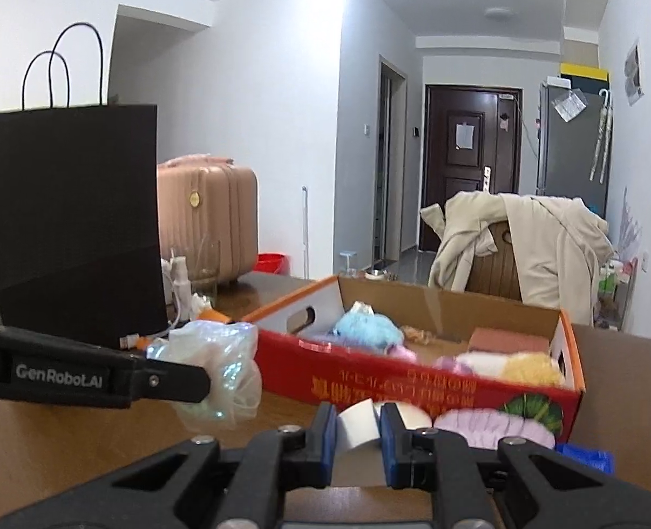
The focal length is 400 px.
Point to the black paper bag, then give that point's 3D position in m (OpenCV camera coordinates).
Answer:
[74,215], at (-0.299, -0.068, 0.410)

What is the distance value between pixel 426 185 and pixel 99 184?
4.642 metres

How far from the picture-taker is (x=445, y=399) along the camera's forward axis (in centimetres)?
30.0

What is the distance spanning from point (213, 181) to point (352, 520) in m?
0.592

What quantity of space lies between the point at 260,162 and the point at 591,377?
3.049 m

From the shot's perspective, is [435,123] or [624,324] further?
[435,123]

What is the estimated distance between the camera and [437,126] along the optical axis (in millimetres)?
4542

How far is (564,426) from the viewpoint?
25.7 cm

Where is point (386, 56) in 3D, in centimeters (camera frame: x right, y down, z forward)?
(53.9, -202.0, 346.3)

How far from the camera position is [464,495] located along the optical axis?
0.060m

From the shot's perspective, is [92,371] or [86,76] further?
[86,76]

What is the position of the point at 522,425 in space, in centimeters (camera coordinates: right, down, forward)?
(15.0, 11.9, 26.1)

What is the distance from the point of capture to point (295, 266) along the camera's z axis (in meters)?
3.207

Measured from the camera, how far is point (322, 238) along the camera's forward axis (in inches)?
120.22

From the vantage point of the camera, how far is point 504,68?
394.5 centimetres

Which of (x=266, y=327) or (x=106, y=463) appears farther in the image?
(x=266, y=327)

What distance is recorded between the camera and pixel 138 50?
3.652 metres

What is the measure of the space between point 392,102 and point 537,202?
322.9cm
